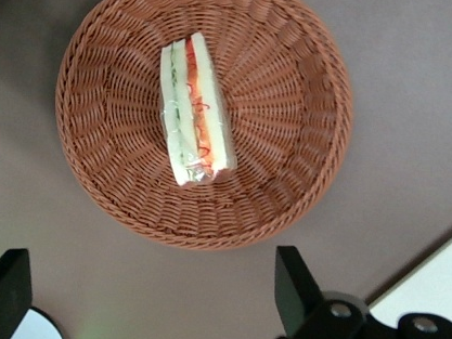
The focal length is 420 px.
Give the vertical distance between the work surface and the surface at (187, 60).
approx. 4.8cm
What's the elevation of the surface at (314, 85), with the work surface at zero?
approx. 2.9cm
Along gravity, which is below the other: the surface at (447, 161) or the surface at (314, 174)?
the surface at (447, 161)
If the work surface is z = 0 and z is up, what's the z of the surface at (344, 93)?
approx. 5.5cm
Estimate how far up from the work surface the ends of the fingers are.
approx. 30.9cm
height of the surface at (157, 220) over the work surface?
approx. 4.2cm
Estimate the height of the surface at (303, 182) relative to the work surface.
approx. 4.5cm
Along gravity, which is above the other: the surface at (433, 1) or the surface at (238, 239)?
the surface at (238, 239)
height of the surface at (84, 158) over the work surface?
approx. 4.6cm
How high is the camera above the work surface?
approx. 45.2cm
